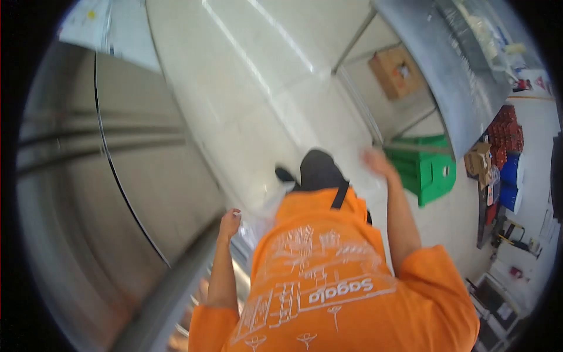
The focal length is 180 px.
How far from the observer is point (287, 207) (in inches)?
18.40

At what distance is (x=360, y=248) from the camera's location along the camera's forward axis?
10.34 inches

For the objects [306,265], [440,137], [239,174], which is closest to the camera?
[306,265]

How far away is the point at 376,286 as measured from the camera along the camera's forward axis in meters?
0.17

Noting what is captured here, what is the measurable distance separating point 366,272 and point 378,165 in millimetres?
385

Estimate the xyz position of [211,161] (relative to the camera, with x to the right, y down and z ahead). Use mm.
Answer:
(-625, -120, 1316)

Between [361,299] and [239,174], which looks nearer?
[361,299]

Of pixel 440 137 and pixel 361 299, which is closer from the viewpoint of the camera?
pixel 361 299

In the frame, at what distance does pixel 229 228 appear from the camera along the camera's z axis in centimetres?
55.5

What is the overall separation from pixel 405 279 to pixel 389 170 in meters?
0.32

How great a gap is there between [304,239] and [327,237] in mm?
46

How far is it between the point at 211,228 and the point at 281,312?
886 mm

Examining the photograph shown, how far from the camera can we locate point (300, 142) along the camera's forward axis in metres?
1.27

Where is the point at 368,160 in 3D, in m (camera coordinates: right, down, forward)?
(0.253, -0.054, 0.548)

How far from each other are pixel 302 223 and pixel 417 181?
85.2 centimetres

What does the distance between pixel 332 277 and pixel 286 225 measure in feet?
0.63

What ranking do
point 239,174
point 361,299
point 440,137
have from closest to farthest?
point 361,299 < point 440,137 < point 239,174

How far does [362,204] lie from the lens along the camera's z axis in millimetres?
454

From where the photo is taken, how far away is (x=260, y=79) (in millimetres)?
1230

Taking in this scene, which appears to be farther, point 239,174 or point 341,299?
point 239,174

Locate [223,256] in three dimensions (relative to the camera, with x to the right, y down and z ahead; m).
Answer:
(-0.199, 0.233, 0.466)

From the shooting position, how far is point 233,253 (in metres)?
1.17

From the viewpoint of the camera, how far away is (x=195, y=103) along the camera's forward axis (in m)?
1.27
